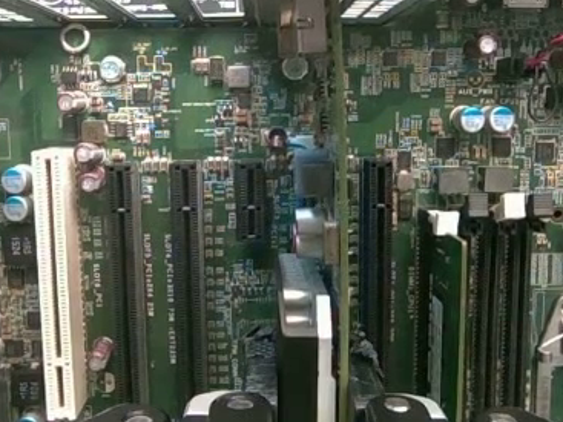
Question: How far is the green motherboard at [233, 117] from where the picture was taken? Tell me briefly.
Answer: 19.5 cm, roughly.

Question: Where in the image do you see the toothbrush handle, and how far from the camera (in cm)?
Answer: No toothbrush handle in view, so I can't say.

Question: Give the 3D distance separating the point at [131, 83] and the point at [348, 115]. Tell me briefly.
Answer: Best guess: 7.1 cm.

